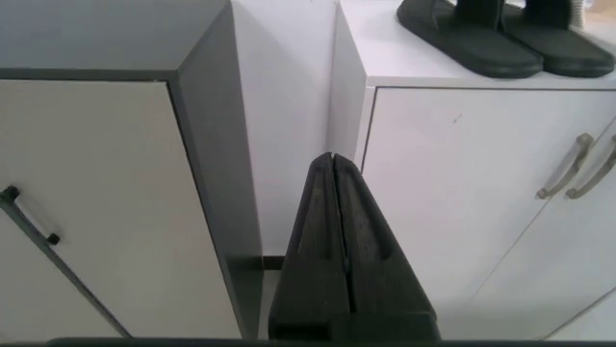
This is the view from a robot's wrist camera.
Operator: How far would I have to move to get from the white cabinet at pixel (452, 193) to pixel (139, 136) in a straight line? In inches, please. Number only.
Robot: 11.3
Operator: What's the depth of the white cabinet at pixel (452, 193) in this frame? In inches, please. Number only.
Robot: 11.9
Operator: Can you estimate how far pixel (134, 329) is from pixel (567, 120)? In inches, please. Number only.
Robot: 25.8
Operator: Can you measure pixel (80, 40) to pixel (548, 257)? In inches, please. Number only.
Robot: 21.9
